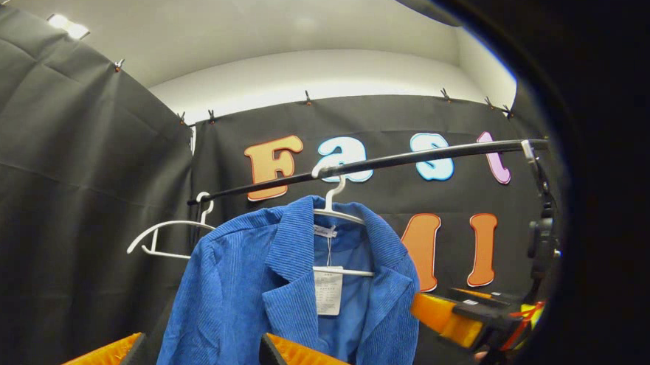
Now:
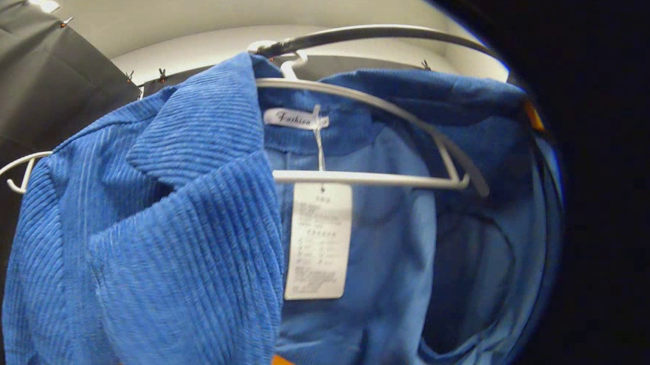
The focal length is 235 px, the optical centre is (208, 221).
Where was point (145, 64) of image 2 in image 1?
[186, 98]
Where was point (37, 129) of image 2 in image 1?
[118, 179]
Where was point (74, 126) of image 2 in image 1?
[146, 174]
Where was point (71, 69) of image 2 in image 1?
[135, 117]
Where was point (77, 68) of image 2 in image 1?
[138, 116]
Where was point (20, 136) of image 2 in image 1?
[106, 187]
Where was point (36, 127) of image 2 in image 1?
[117, 177]
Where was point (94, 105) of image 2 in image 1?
[158, 150]
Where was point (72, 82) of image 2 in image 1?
[138, 131]
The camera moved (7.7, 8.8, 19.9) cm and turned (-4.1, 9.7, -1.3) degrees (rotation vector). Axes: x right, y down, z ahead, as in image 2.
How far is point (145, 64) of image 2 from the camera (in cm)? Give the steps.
In image 1: (186, 98)
Lens distortion: too large to triangulate
Estimated depth ≈ 122.0 cm
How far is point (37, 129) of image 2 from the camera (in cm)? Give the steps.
In image 1: (118, 179)
Lens distortion: too large to triangulate
Estimated depth ≈ 55.9 cm
